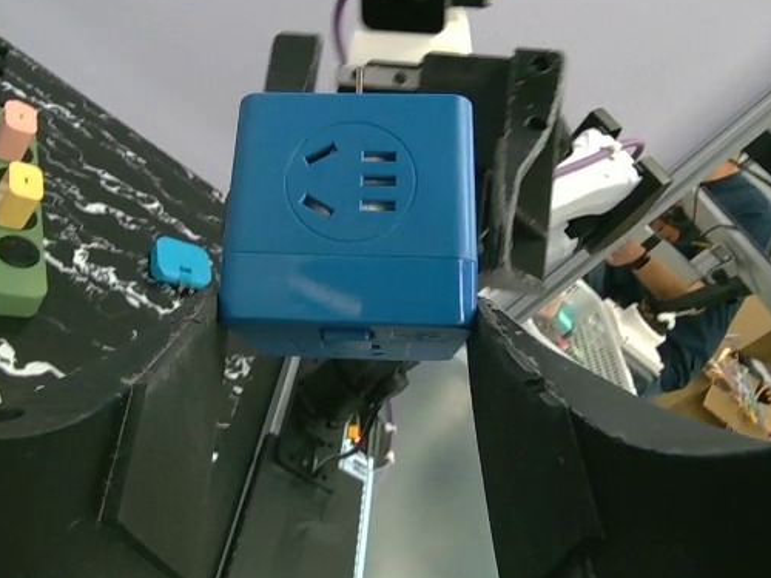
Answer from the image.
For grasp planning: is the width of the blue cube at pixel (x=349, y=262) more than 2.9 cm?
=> yep
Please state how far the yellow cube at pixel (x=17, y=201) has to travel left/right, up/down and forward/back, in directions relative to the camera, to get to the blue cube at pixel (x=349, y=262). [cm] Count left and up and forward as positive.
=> (-29.1, -3.3, -37.9)
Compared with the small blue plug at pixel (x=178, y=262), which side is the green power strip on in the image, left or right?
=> left
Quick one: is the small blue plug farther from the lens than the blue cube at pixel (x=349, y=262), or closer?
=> farther
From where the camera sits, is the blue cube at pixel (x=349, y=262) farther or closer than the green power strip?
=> closer
